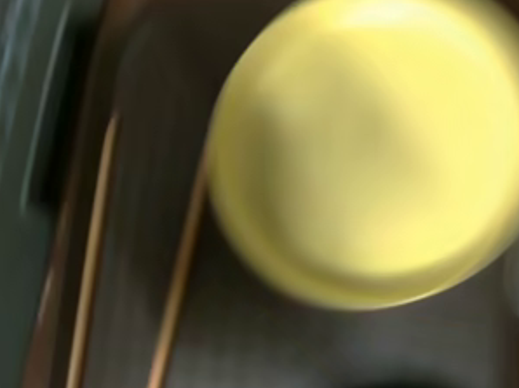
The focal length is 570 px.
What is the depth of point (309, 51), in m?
0.36
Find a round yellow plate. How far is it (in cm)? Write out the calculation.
Location: (380, 131)
Edge pixels: (255, 268), (507, 16)
Span in the image = sqrt((507 - 255)^2 + (268 - 16)^2) = 356 px
Real span ≈ 20.9 cm
Distance = focal length * real span / span in the image = 570 * 20.9 / 356 = 33.5 cm
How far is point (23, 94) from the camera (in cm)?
38.5
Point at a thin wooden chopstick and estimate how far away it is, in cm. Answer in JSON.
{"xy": [187, 242], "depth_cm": 37.8}
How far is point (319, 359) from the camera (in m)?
0.33
